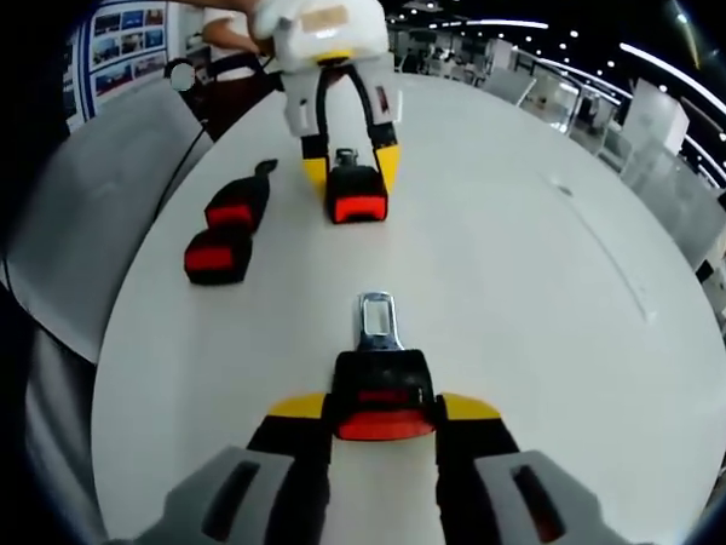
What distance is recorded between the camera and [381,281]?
0.613 ft

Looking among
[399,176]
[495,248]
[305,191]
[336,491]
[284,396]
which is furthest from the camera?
[399,176]

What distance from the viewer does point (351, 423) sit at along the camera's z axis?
0.106 meters

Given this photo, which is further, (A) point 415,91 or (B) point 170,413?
(A) point 415,91

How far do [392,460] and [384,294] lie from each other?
0.347 ft

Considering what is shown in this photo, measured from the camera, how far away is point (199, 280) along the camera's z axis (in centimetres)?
17.2

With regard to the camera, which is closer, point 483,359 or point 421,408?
point 421,408

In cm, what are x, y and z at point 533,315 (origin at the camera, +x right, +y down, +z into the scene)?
(13.5, 3.3, 17.0)

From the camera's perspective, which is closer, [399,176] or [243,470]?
[243,470]

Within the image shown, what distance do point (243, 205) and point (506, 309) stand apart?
0.228m

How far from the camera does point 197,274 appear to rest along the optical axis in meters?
0.169

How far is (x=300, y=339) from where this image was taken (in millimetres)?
155

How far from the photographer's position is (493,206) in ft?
0.861

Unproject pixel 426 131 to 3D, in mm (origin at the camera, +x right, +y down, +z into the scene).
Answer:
(116, -267, 421)

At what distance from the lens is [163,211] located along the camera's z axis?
0.827 feet

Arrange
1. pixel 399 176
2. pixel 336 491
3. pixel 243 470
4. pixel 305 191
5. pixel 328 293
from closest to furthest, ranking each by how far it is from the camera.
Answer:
pixel 243 470
pixel 336 491
pixel 328 293
pixel 305 191
pixel 399 176

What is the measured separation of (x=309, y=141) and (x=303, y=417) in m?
0.208

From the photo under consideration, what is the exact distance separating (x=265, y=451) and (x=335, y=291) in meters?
0.126

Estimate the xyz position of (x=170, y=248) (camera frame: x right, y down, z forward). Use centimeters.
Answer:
(-19.7, -2.7, 20.7)

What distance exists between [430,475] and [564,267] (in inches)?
9.21

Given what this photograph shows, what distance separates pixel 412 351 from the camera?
132 millimetres

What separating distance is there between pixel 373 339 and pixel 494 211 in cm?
20.8

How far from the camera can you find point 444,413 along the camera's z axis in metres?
0.084
